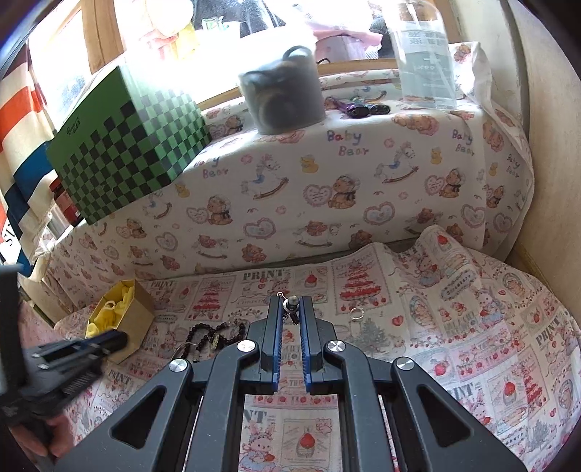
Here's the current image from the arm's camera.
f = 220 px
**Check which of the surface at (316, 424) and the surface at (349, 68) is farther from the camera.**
The surface at (349, 68)

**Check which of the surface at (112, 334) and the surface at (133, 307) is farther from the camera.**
The surface at (133, 307)

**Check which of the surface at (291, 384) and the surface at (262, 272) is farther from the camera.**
The surface at (262, 272)

